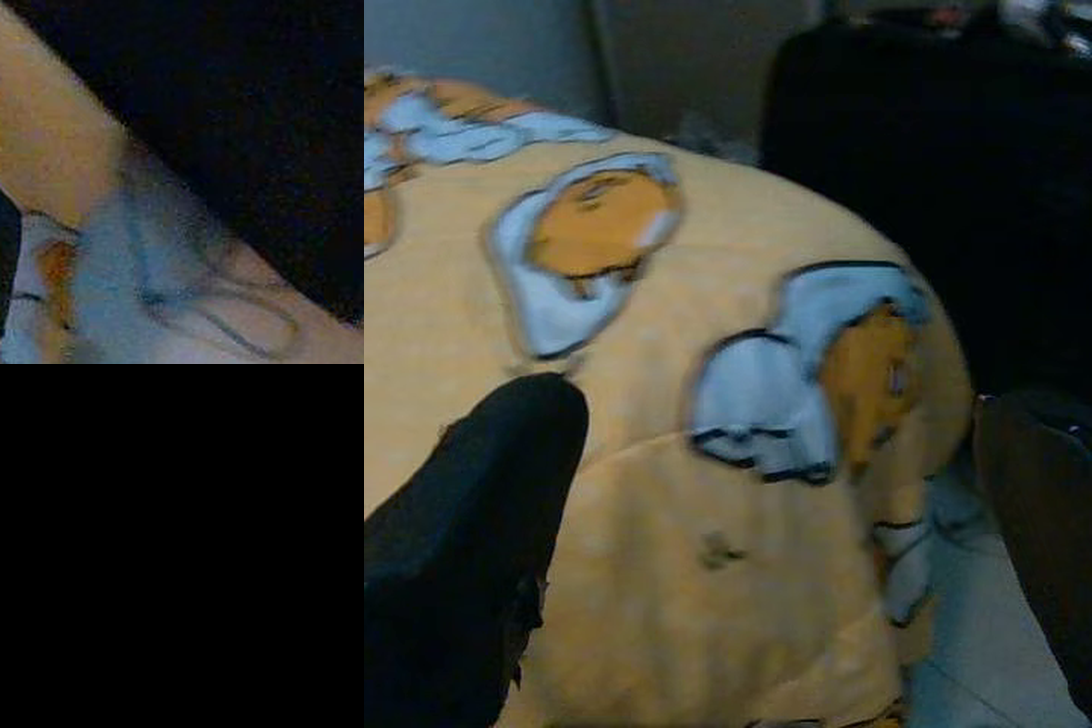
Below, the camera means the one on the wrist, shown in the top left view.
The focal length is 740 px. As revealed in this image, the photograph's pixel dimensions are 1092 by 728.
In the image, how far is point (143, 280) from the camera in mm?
908

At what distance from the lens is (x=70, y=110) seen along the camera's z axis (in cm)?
60.9

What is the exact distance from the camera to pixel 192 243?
93.8cm

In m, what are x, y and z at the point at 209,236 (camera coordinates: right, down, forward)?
(0.035, 0.069, 0.942)

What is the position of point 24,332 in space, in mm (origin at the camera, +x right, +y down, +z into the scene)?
(-136, 130, 656)

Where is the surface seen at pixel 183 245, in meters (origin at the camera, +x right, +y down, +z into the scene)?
(0.003, 0.080, 0.936)

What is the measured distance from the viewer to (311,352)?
2.802 feet

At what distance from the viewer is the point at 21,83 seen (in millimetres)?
561

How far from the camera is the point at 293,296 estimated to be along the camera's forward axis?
891 mm

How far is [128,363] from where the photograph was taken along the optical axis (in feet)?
2.789

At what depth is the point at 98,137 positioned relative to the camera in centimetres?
64.9

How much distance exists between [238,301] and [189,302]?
0.194 ft

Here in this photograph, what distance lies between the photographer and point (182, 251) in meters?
0.931
